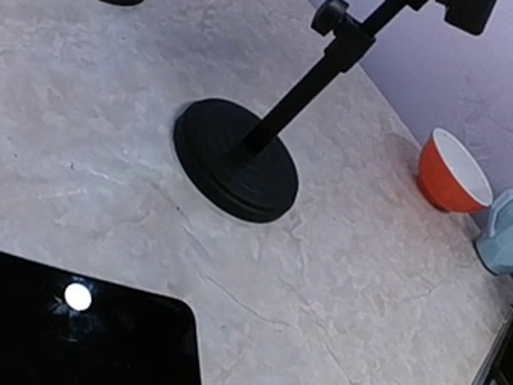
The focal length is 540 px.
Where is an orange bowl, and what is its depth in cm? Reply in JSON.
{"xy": [452, 180], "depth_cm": 58.9}
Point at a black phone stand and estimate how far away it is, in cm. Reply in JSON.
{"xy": [232, 154], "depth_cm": 40.7}
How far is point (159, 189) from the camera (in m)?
0.35
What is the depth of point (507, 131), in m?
0.74
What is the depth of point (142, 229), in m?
0.32
